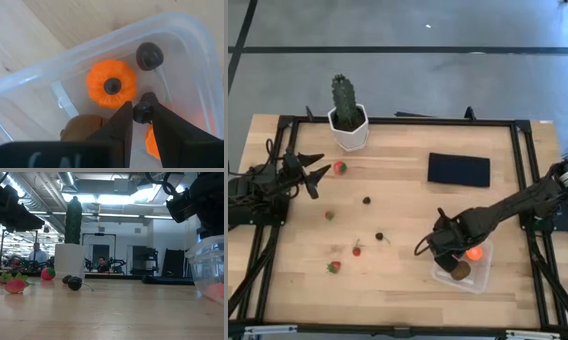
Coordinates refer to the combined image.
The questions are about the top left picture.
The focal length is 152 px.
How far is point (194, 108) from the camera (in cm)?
16.7
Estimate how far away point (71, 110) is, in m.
0.172
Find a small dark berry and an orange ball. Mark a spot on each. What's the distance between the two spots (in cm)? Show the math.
Small dark berry: pixel (142, 113), depth ≈ 10.2 cm
Orange ball: pixel (110, 84), depth ≈ 13.1 cm
Difference in the image plane ≈ 3.2 cm
Depth difference = 13.1 − 10.2 = 2.9 cm
Distance = √(difference in the image plane² + depth difference²) = √(3.2² + 2.9²) = 4.3 cm
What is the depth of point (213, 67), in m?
0.150
